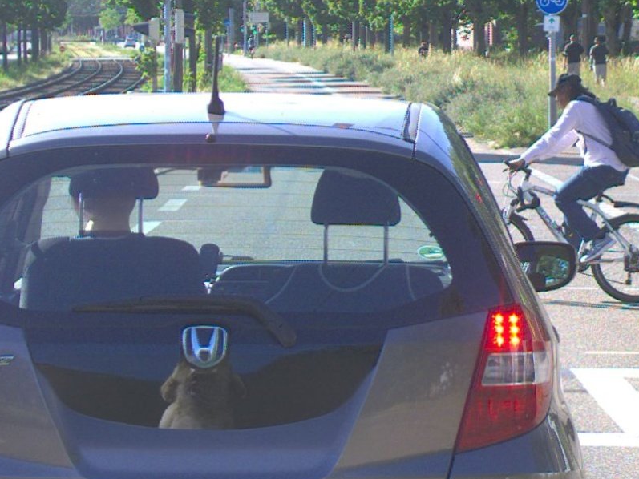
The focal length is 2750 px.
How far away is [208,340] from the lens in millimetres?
7329

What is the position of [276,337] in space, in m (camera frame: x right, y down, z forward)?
(-0.12, 0.26, 7.31)

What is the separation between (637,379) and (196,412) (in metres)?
9.45

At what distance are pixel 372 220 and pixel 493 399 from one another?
157cm

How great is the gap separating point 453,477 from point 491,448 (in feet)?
0.59

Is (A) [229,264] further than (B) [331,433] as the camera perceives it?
Yes

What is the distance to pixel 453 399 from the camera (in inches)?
227

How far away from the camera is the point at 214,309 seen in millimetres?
7455

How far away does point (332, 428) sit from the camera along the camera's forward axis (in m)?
5.77

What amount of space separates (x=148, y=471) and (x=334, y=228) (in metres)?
1.33

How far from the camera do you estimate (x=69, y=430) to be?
5755 mm

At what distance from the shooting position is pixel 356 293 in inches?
282

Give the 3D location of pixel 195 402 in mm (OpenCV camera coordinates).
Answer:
(-264, 346, 5880)

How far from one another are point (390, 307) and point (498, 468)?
4.45 ft

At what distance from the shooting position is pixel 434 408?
573 cm

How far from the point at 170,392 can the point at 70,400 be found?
8.2 inches

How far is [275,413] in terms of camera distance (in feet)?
19.1

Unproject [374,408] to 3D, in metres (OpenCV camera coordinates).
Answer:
(0.11, 0.35, 5.71)

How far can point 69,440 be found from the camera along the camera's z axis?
18.9 ft
